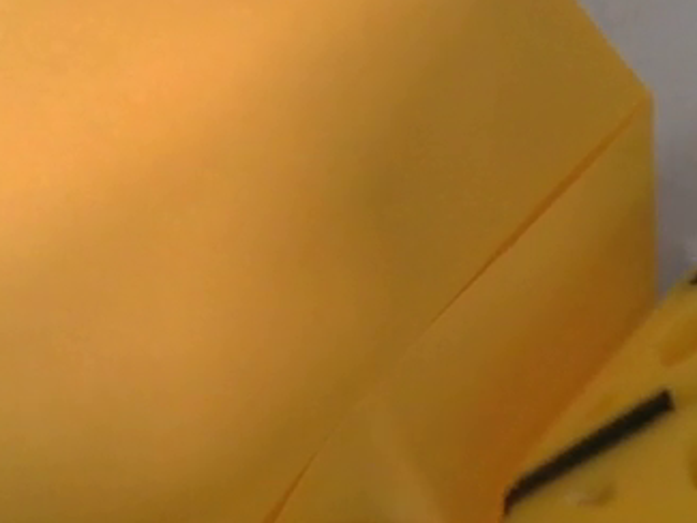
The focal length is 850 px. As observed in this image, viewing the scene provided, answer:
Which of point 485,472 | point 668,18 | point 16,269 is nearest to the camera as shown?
point 16,269

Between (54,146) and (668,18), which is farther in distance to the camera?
(668,18)

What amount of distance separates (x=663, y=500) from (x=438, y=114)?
5.6 centimetres

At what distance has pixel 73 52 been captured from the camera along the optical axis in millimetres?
88

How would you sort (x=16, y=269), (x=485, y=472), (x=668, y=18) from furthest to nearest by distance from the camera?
(x=668, y=18) > (x=485, y=472) > (x=16, y=269)

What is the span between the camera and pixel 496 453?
0.344 feet

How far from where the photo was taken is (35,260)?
0.084m

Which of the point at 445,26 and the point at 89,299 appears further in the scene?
the point at 445,26

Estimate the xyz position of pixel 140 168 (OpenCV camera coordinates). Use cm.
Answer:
(-2.2, -1.0, 9.0)

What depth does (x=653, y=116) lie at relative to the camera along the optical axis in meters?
0.124

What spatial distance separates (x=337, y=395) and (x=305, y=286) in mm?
13

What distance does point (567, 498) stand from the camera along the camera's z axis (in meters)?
0.081

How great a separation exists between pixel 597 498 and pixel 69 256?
56 mm

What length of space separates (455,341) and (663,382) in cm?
2.7

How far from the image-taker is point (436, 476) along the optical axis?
0.101 meters

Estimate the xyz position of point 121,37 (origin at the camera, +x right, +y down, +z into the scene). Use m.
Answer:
(-0.024, -0.023, 0.091)

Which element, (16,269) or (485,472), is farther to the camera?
(485,472)

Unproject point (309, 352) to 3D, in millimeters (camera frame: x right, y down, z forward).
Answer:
(-4, 10, 95)

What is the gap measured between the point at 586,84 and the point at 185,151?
2.32 inches

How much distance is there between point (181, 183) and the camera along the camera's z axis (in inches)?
3.60

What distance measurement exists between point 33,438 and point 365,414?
0.117 ft

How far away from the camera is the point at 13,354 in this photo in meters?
0.082

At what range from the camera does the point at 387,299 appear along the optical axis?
0.100 metres
